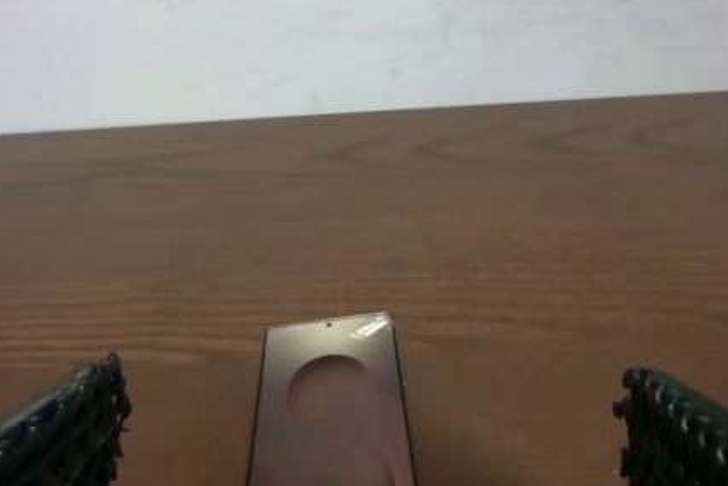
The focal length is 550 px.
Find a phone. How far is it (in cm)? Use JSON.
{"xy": [331, 451], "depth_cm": 26.2}
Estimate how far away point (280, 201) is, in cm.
46.1
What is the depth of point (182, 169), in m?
0.522
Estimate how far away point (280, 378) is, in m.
0.299
